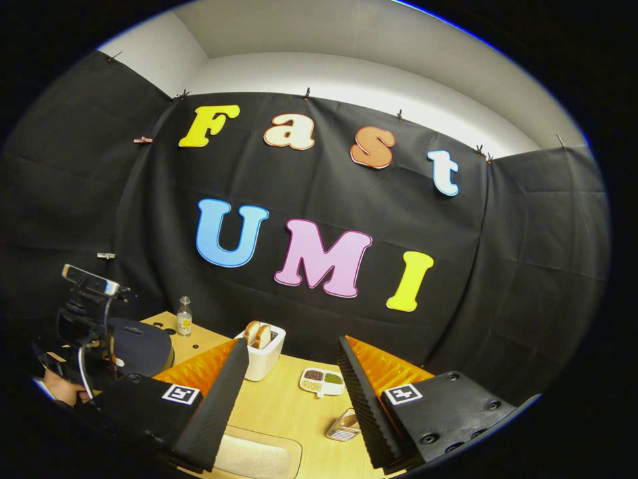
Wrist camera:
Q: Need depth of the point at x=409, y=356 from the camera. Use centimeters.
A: around 89.8 cm
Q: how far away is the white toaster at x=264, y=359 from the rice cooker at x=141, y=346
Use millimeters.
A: around 356 mm
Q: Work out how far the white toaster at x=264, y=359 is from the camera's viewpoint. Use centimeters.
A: around 52.1 cm
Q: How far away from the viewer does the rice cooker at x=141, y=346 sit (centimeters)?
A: around 29.3 cm
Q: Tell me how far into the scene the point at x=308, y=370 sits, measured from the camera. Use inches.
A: around 25.6 in
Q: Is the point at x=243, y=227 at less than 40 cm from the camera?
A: no
